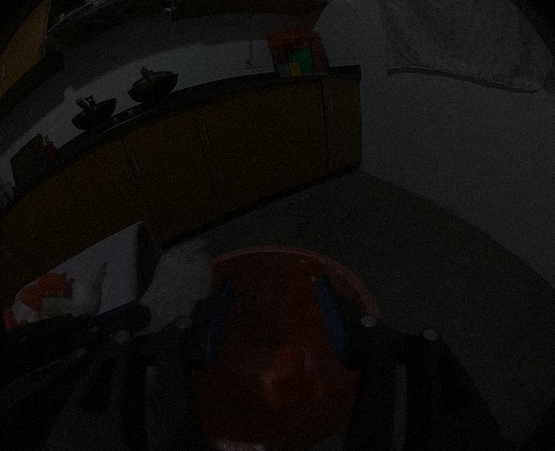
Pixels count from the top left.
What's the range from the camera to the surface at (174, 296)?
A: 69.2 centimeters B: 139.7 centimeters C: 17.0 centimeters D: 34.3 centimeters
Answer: C
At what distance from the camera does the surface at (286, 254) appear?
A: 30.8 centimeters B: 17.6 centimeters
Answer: A
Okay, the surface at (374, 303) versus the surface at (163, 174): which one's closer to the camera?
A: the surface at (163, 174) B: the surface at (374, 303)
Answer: B
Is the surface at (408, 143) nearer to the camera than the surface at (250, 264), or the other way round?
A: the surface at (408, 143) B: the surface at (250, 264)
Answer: B
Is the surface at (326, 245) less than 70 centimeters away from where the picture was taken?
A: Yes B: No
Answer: B
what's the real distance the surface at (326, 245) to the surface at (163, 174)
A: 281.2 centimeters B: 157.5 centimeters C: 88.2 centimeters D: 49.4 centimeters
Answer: C
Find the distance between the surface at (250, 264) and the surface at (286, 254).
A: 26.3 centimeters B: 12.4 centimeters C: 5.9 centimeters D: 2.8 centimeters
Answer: C
